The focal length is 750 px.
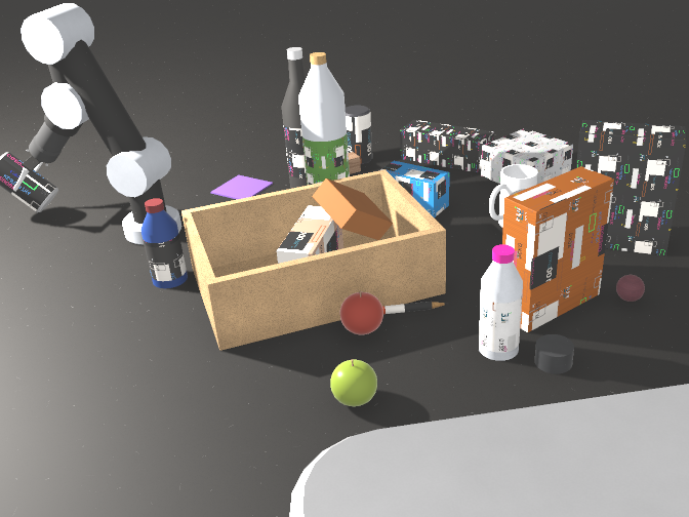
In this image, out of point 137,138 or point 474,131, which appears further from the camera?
point 474,131

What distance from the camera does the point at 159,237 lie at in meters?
1.27

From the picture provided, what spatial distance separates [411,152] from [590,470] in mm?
1447

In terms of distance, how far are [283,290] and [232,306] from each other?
0.262 feet

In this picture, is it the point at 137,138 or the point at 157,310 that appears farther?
the point at 137,138

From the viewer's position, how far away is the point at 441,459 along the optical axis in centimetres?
31.5

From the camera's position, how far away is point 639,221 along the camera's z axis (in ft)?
4.23

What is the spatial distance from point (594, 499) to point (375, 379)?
2.380ft

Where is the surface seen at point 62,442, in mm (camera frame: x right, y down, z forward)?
(-375, 244, 1003)

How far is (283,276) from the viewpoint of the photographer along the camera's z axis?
3.703 ft

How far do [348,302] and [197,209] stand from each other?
342 mm

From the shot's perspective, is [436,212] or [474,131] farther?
[474,131]

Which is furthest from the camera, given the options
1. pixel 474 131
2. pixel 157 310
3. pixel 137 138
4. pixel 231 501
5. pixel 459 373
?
pixel 474 131

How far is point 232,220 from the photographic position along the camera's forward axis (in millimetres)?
1332

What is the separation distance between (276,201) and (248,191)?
1.003 ft

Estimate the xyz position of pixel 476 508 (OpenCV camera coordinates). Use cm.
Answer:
(5.1, 9.7, 29.2)

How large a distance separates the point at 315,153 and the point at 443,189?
0.26 metres

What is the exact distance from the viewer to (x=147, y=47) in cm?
276.1

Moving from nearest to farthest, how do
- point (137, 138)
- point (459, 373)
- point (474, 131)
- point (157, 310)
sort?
point (459, 373), point (157, 310), point (137, 138), point (474, 131)

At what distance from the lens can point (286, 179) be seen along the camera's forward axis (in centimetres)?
168.4

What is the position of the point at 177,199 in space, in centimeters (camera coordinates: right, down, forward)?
(-35.9, -12.7, 162.8)

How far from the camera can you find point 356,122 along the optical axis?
1.67 meters

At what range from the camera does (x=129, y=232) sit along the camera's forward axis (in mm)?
1453
